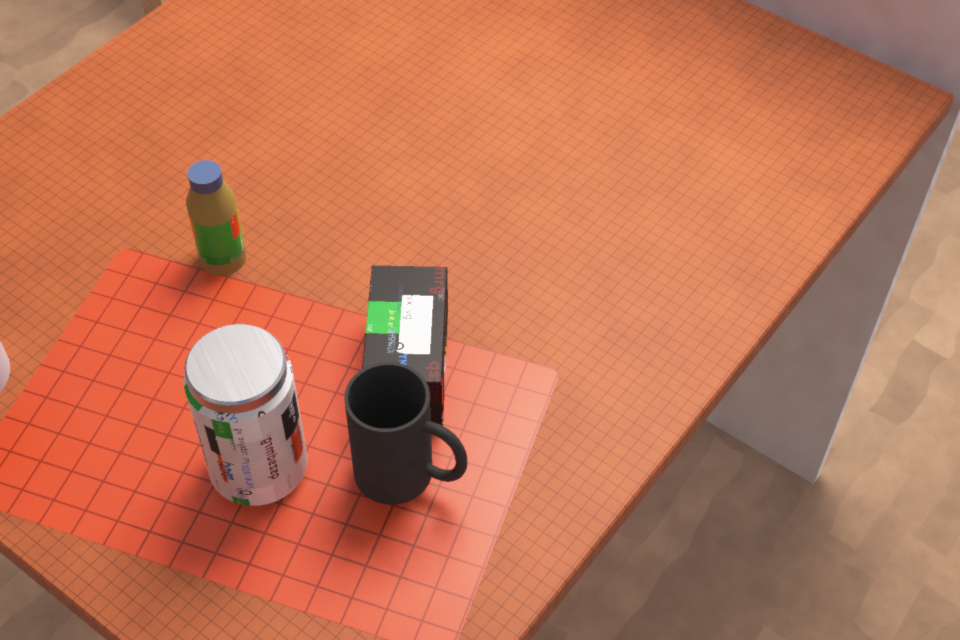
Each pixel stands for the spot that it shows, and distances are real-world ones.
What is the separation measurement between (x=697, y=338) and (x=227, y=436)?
45.0 centimetres

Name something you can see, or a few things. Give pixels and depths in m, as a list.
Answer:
- mug [398, 450]: 1.055 m
- bottle [214, 220]: 1.213 m

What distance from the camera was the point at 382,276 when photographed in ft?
3.87

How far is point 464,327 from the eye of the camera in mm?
1237

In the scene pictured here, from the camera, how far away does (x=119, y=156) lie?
137.1 centimetres

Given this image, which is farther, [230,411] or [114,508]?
[114,508]

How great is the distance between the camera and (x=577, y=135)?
4.578ft

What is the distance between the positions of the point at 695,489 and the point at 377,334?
103.2 centimetres

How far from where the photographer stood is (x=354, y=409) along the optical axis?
3.566 feet

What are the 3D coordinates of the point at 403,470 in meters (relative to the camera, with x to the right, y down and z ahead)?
(-0.062, 0.122, 1.081)

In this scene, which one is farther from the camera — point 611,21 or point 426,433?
point 611,21

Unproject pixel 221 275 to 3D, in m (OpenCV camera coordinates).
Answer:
(-0.247, -0.042, 1.272)

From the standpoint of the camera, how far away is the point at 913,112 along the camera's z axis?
142.1cm

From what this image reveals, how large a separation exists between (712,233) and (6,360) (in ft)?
2.21

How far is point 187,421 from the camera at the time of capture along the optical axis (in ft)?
3.84

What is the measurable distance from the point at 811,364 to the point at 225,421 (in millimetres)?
1088

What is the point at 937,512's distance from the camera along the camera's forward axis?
6.654 ft

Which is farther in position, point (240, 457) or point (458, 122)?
point (458, 122)
